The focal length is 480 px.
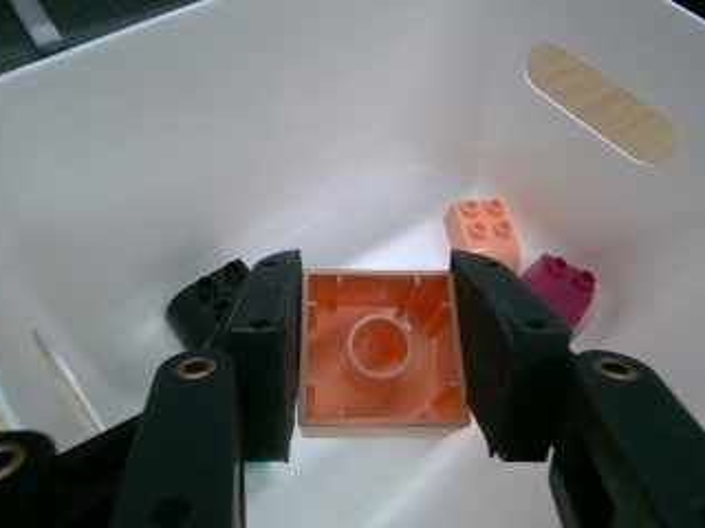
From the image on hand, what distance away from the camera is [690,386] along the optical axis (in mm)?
132

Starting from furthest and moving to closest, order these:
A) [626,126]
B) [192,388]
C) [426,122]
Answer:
[626,126]
[426,122]
[192,388]

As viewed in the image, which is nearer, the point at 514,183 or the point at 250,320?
the point at 250,320

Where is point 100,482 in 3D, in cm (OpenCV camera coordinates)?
(-3.5, 3.0, 6.3)

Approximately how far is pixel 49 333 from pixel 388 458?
15.6 centimetres

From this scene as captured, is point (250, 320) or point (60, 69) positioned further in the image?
point (60, 69)

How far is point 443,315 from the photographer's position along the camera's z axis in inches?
4.06

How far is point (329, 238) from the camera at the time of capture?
284 millimetres

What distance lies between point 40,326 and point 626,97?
452 mm

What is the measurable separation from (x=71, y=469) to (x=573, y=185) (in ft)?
0.880

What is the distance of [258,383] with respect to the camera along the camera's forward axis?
0.251 feet

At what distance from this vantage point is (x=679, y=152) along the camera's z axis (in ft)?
0.723

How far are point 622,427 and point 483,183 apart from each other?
268 millimetres

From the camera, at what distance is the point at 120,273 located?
0.208 meters

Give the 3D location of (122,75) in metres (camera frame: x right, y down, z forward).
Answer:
(-0.074, -0.061, 0.150)

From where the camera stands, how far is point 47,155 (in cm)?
14.8

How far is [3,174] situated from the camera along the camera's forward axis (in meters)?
0.138
